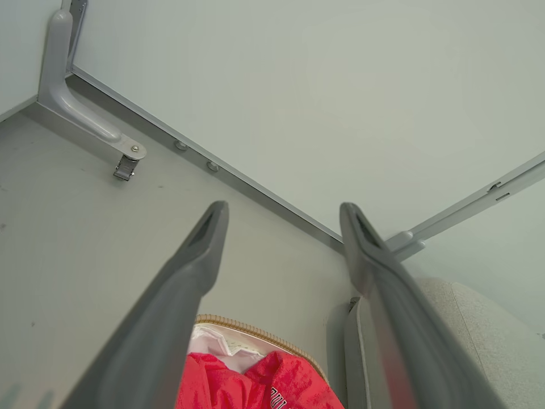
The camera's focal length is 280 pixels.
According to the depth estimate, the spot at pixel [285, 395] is 41 cm from the camera.
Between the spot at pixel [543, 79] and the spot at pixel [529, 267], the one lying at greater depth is the spot at pixel [529, 267].
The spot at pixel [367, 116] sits 59 cm from the camera.
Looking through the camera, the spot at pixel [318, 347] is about 68 cm away.
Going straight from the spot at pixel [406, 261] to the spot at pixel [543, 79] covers 60 cm.
